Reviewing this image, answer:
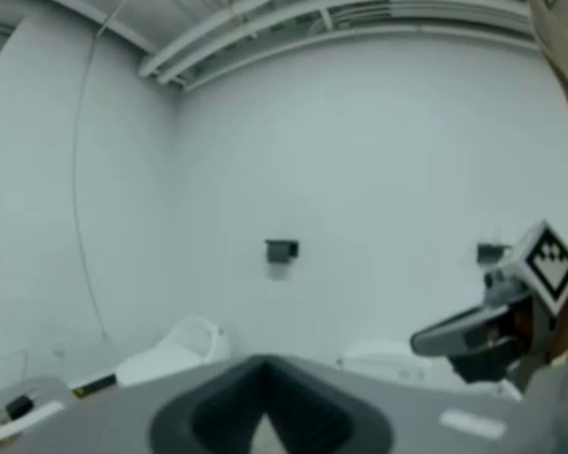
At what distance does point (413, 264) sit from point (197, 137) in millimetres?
1742

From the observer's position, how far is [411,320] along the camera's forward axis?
0.888 meters

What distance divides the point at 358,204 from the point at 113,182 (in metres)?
1.579

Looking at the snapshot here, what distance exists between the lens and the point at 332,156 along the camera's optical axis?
3.723ft

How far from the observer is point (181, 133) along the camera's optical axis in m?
1.621

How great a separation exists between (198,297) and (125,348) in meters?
0.700

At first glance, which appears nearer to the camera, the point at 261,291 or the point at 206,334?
the point at 206,334

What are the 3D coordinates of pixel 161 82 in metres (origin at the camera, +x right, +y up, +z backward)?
(-1.012, 1.304, -1.412)

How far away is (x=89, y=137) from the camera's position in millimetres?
951

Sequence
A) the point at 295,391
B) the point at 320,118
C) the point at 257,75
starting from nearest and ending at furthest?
the point at 295,391
the point at 320,118
the point at 257,75

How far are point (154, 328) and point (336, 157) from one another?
1812mm

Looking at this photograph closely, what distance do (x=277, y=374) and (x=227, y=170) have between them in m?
1.439

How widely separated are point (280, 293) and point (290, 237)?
0.339 meters

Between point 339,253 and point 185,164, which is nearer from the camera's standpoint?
point 339,253

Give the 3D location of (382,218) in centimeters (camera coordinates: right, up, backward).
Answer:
(50.7, 5.0, -100.9)

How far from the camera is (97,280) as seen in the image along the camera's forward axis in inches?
37.71

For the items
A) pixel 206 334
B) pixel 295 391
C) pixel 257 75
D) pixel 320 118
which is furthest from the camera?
pixel 257 75

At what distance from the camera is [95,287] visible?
0.942 meters

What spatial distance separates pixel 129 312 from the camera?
113.5 cm

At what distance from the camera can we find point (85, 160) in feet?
3.070

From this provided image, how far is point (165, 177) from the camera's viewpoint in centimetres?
156.3

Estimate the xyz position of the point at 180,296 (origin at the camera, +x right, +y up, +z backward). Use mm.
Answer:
(-833, -549, -1427)
